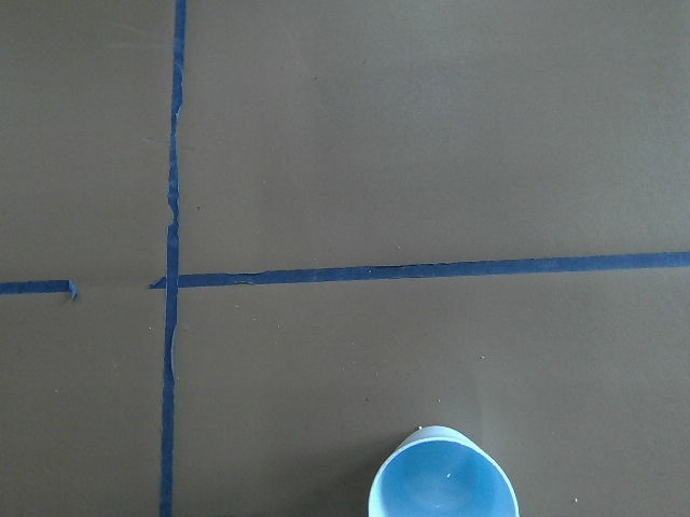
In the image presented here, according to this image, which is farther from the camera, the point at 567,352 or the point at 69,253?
the point at 69,253

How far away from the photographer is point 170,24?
1.369 feet

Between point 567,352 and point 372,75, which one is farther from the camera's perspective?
point 372,75

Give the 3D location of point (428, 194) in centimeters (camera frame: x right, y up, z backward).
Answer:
(6.0, 4.6, -36.6)

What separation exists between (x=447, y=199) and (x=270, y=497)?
25.0 cm

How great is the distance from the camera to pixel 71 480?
380mm

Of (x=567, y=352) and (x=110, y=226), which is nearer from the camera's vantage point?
(x=567, y=352)

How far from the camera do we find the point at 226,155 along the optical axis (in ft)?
1.295

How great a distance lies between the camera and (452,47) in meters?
0.377

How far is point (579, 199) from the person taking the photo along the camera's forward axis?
1.147 feet

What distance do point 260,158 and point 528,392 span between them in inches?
10.25

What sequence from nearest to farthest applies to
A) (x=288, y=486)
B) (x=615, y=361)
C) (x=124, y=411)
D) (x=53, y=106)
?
(x=615, y=361), (x=288, y=486), (x=124, y=411), (x=53, y=106)

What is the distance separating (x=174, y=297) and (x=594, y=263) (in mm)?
308

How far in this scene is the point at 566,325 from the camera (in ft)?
1.117

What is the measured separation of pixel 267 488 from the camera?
0.357m

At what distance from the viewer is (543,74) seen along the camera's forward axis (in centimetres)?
36.4

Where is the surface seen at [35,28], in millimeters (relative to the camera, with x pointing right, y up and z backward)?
(-275, 202, -438)

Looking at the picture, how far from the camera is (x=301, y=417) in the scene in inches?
14.18

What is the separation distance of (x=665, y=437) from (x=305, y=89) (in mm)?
352

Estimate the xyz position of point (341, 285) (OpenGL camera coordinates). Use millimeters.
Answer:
(-4, -22, -368)

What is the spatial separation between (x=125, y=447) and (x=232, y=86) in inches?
11.53

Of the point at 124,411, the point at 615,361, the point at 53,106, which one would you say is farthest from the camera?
the point at 53,106

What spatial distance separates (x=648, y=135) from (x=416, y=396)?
0.245 meters
